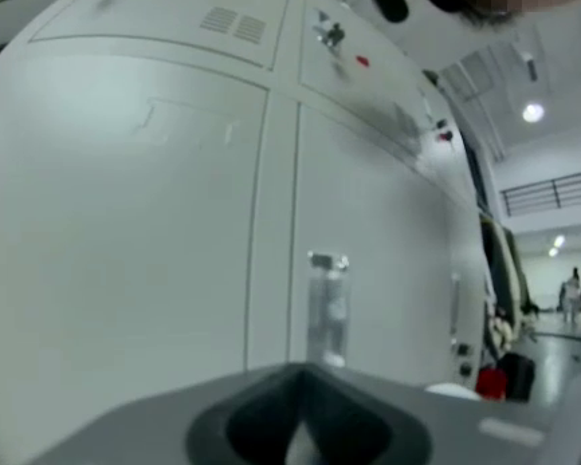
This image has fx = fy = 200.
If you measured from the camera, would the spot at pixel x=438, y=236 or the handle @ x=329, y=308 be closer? The handle @ x=329, y=308
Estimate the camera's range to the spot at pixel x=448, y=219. About 30.5cm
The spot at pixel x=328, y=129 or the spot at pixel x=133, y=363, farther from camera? The spot at pixel x=328, y=129
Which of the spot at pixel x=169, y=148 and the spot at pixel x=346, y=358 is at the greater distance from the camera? The spot at pixel x=346, y=358
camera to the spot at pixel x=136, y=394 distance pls About 7.8cm
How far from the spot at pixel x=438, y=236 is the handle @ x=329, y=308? About 23.5cm
